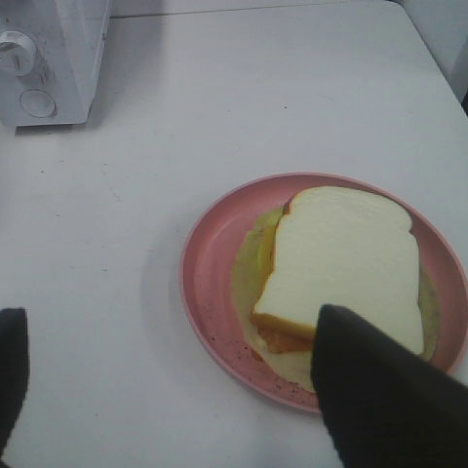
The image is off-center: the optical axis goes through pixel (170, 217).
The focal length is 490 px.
I need the 3D location of the round button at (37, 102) in the camera's coordinate frame (x right, y down, z forward). What is it in mm? (-137, -116, 503)
